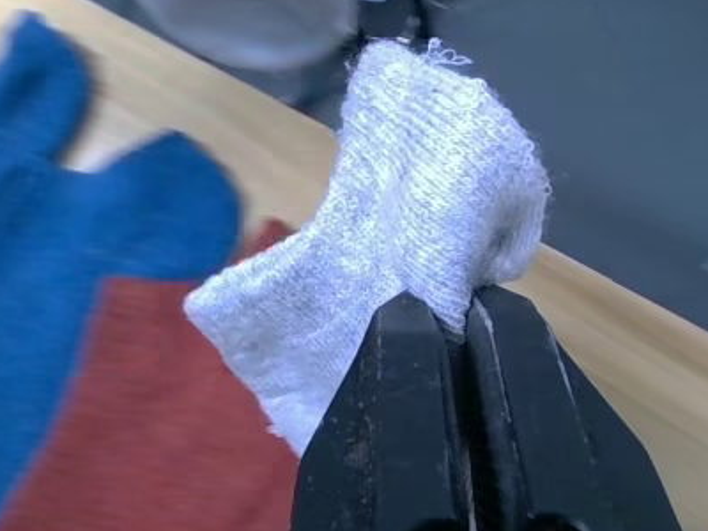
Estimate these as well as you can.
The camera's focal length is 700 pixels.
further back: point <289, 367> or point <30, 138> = Point <30, 138>.
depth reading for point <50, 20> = 30.1 cm.
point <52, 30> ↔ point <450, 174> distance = 25.8 cm.
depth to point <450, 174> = 8.7 cm.
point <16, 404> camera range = 24.3 cm.
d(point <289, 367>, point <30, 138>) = 20.2 cm.
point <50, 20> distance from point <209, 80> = 8.8 cm.
